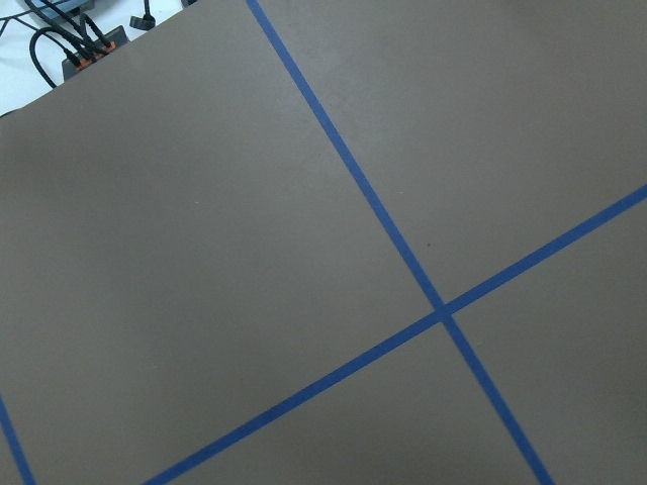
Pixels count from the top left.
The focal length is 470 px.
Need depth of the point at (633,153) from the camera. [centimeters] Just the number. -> 41.3
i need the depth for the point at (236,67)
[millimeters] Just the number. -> 473
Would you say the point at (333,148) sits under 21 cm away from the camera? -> No
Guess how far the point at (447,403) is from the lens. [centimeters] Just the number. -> 39.2
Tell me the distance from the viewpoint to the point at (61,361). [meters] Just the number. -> 0.437
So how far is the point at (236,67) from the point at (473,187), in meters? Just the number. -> 0.263
